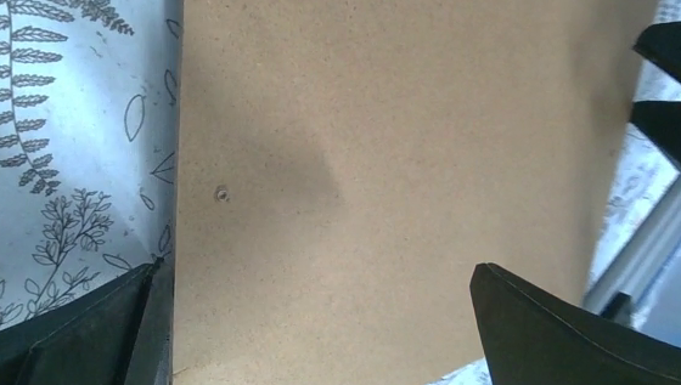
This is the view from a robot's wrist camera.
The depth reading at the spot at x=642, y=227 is 434 mm.
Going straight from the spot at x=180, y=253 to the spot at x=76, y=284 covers 30 mm.
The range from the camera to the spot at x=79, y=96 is 128 mm.
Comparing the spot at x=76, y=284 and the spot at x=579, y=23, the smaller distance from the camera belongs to the spot at x=76, y=284.
